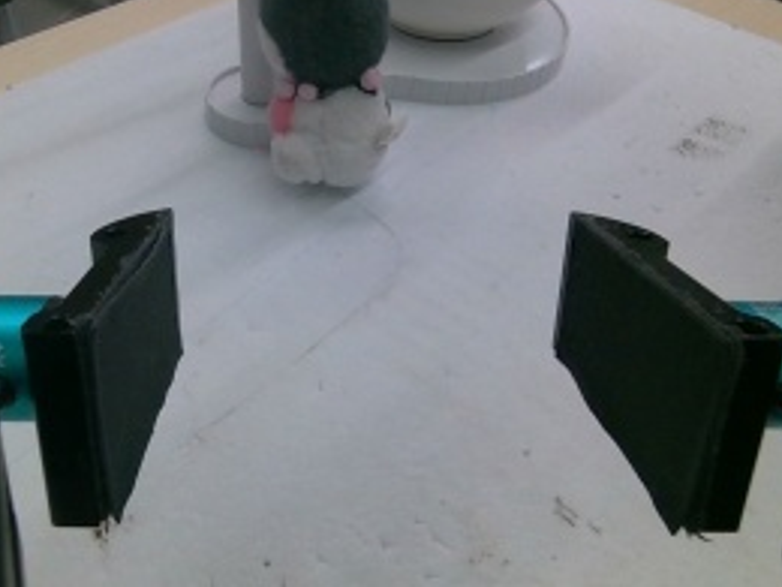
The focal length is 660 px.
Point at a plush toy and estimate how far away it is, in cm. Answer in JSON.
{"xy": [323, 10], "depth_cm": 25.9}
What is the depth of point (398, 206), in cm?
30.6
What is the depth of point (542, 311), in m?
0.265
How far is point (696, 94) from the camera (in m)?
0.382
